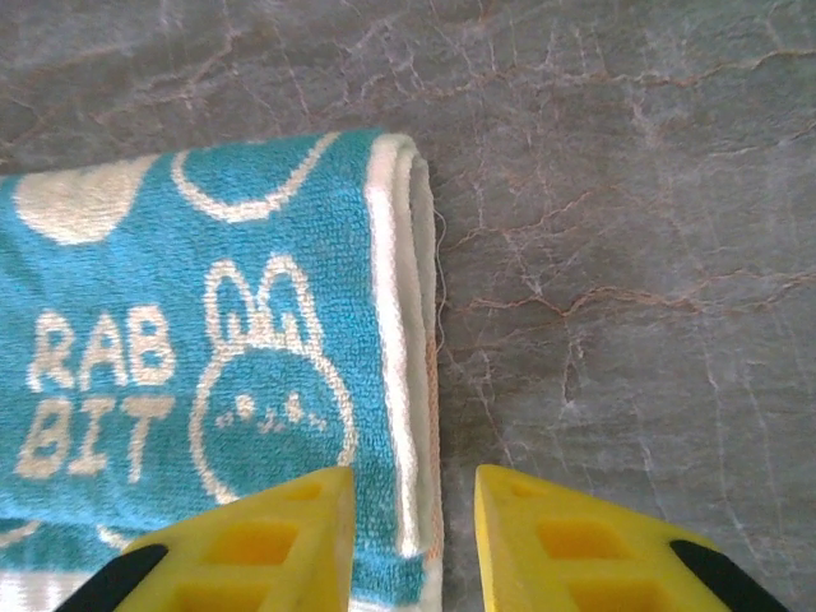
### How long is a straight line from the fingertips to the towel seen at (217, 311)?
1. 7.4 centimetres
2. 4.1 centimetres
1.

